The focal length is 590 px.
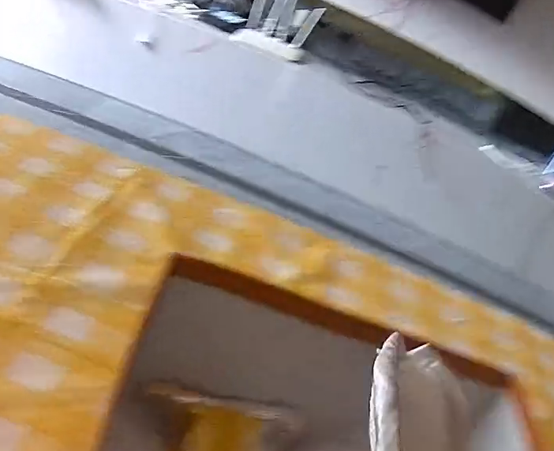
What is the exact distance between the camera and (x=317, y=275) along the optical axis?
553mm

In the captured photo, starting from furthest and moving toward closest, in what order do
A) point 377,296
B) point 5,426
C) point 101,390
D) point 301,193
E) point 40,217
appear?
1. point 301,193
2. point 377,296
3. point 40,217
4. point 101,390
5. point 5,426

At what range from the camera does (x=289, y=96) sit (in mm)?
1709

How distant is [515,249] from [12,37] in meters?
1.787

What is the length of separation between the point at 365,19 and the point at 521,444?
1739 mm

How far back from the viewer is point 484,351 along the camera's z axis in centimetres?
55.3

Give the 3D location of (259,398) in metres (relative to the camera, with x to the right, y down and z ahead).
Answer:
(-0.012, 0.101, 0.340)

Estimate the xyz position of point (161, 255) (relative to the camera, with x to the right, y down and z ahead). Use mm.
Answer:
(-97, 23, 489)

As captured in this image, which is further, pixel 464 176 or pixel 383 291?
pixel 464 176

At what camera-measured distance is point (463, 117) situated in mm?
1906

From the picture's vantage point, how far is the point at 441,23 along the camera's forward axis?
5.840 feet

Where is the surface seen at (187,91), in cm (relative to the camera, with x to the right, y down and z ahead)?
(-27.7, -40.8, 174.7)

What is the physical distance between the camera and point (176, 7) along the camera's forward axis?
1.729 metres

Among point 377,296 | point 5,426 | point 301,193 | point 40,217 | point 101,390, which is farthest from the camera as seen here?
point 301,193

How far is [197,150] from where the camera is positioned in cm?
168.2

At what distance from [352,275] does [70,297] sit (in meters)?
0.282

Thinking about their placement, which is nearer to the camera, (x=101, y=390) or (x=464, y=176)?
(x=101, y=390)

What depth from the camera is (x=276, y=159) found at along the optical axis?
5.895 ft

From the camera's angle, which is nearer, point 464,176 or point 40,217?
point 40,217

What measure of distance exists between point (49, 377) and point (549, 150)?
6.356 ft

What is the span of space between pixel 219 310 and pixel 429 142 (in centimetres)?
149.5

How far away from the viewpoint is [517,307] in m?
1.645

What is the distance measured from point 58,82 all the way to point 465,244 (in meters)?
1.393
